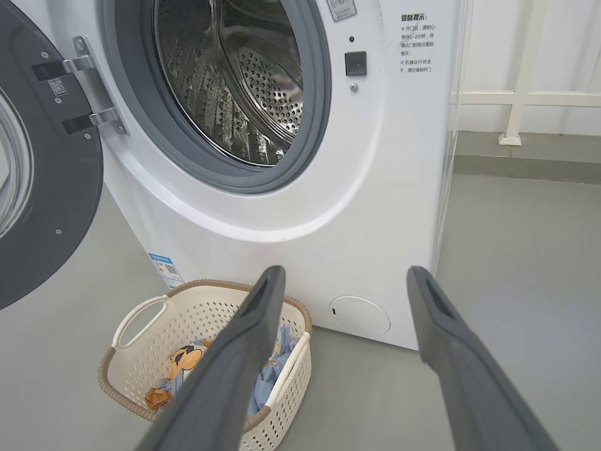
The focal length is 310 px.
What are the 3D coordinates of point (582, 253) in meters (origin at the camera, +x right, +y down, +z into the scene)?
(0.627, 0.063, 0.615)

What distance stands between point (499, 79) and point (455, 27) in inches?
34.24

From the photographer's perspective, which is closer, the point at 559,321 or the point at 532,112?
the point at 559,321

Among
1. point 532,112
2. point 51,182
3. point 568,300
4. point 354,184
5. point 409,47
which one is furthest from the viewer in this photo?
point 532,112

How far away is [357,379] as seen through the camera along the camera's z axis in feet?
1.61

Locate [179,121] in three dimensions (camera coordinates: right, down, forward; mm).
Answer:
(-188, -164, 505)

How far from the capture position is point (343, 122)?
0.34 m

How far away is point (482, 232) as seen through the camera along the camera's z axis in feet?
2.40

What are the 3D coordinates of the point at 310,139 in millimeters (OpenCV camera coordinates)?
(11, -101, 367)

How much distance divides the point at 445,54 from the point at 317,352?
0.48 m

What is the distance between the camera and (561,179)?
0.86 metres

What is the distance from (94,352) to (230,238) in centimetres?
39.5

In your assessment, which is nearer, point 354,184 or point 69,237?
point 354,184

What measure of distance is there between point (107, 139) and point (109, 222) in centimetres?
72.3

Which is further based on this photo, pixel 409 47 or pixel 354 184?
pixel 354 184

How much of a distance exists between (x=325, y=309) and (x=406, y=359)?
160 millimetres

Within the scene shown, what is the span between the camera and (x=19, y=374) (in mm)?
633

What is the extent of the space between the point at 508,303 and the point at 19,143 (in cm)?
79.9

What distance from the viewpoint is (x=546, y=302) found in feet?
1.75

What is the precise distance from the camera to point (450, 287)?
607mm

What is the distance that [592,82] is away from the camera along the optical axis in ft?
2.60

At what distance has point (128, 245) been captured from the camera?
0.97 metres

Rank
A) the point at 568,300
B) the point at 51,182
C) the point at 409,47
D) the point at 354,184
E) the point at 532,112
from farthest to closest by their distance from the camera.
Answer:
1. the point at 532,112
2. the point at 568,300
3. the point at 51,182
4. the point at 354,184
5. the point at 409,47
